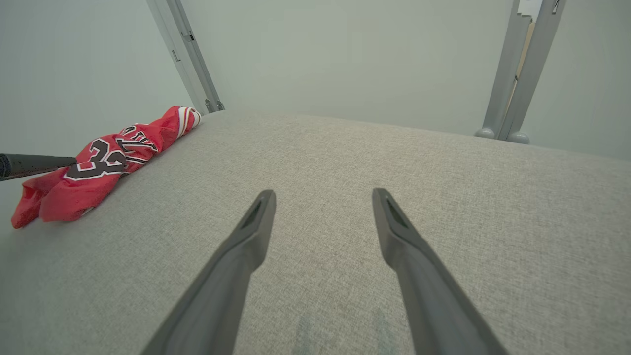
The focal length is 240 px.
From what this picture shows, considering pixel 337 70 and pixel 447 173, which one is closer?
pixel 447 173

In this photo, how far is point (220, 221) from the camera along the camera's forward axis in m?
0.250

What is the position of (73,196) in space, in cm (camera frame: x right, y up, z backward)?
(-31.1, -2.4, -30.2)

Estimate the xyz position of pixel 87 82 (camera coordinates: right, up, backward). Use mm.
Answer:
(-627, 262, -644)

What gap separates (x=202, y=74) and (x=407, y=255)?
107.9cm

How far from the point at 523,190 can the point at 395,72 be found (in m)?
0.456

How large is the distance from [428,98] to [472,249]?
49.6 cm

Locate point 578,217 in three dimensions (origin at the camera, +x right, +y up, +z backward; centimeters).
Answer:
(21.2, -3.2, -18.6)

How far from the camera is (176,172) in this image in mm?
347

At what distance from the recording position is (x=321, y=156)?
12.43 inches

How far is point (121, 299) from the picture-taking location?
20.5 cm

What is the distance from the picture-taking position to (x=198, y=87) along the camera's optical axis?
938 mm

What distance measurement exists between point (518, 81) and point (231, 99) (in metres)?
0.927

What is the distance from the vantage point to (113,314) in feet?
0.643

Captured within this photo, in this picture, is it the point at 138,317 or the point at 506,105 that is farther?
the point at 506,105

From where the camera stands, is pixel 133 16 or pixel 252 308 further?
pixel 133 16

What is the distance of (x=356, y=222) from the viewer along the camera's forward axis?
0.714 ft

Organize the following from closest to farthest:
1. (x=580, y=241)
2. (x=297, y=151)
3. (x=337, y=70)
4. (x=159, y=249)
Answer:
(x=580, y=241)
(x=159, y=249)
(x=297, y=151)
(x=337, y=70)

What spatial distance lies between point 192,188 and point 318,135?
18.8cm

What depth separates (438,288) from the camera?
0.064 meters

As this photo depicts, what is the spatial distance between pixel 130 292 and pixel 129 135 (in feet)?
0.934

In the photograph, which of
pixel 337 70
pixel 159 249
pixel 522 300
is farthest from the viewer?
pixel 337 70

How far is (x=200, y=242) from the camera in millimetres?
234
